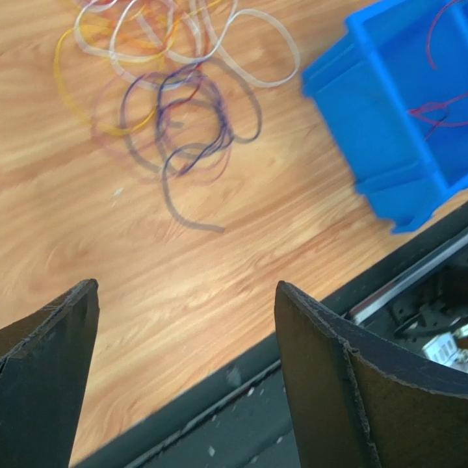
**Question:** The gripper needs to line up with the blue bin located at (372,78); what side-to-side move does that take?
a) 18.4 centimeters right
b) 18.4 centimeters left
**Answer:** a

**Question:** Along the direction of approach, how far does the blue bin located at (372,78) lie ahead of the tips?
a) 4.7 centimeters
b) 31.7 centimeters
c) 16.8 centimeters
d) 8.9 centimeters
**Answer:** b

